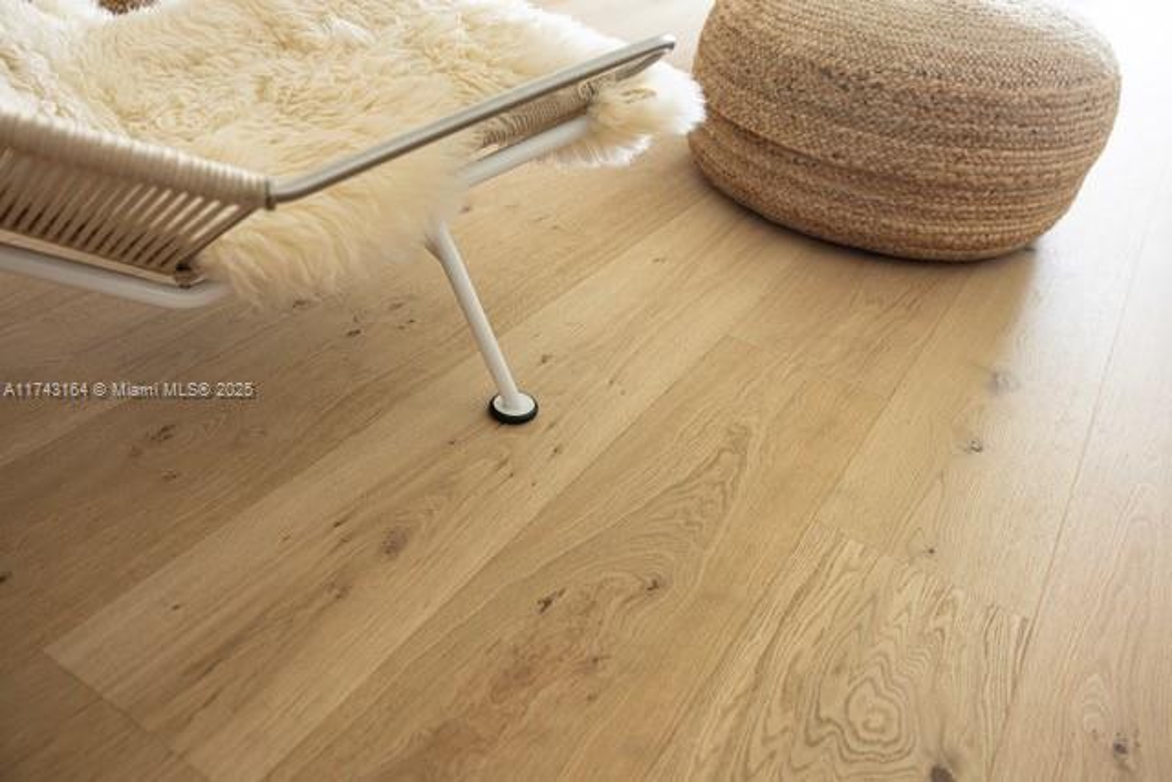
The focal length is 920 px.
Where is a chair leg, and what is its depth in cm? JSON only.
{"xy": [482, 332], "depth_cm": 102.8}
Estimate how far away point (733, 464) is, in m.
1.073
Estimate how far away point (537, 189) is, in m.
1.527
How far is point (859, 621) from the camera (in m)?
0.934
